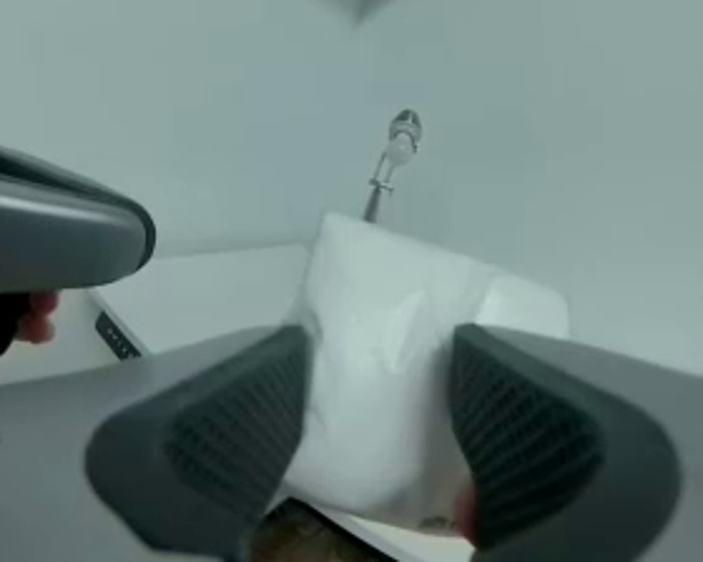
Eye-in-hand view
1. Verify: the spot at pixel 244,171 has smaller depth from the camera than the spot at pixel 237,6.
No
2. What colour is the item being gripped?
The item being gripped is white.
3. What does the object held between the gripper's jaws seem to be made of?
It seems to be made of a soft, thin material such as plastic film or paper.
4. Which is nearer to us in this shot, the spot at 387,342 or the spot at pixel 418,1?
The spot at 387,342
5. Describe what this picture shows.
A gripper with dark, ridged jaws holds a soft-looking object in front of a plain wall, with a metallic fixture behind it and part of another grey device at the left.
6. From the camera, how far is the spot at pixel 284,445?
12.2 cm
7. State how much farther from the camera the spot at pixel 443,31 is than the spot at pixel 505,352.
69.3 cm
